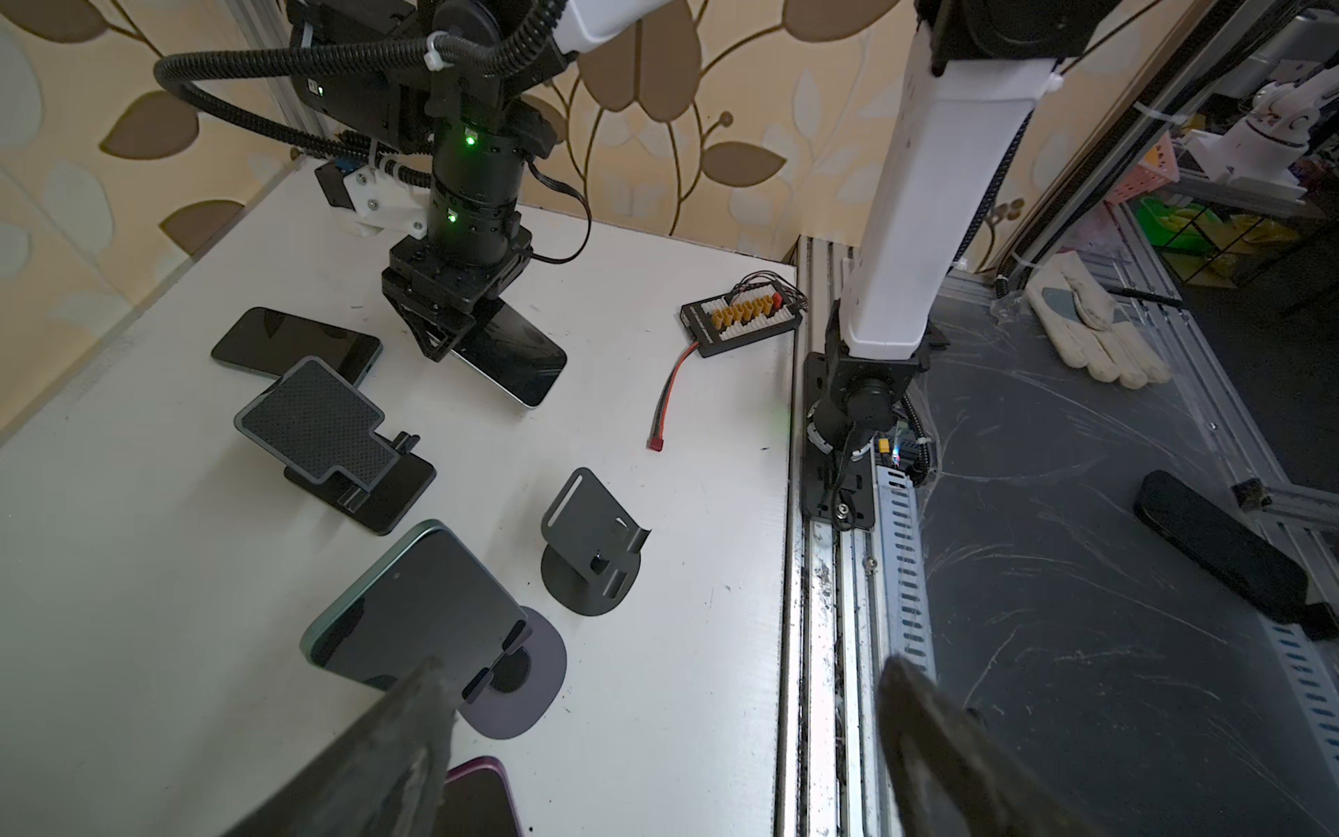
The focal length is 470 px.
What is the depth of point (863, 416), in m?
0.404
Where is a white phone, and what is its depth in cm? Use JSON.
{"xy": [515, 355], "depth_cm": 42.9}
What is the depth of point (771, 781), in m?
0.344
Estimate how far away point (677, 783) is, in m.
0.337
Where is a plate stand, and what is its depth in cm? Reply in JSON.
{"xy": [326, 435], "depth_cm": 34.6}
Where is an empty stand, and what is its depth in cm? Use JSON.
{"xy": [589, 544], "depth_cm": 34.5}
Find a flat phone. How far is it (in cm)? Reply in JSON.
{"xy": [289, 341], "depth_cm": 47.9}
